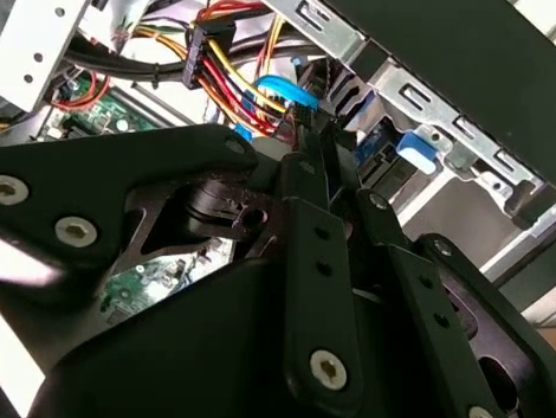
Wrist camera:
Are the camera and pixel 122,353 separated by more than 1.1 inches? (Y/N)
Y
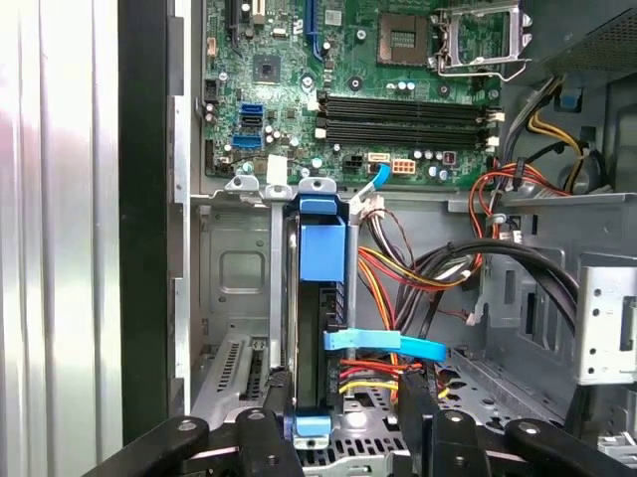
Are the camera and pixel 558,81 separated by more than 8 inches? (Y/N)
Y
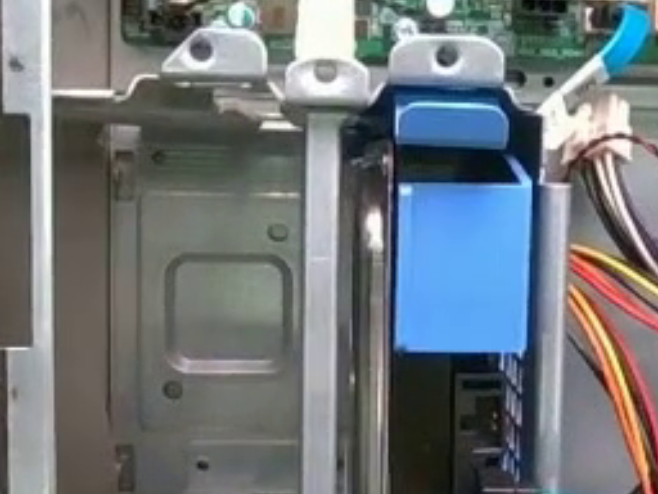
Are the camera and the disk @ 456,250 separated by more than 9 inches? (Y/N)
N
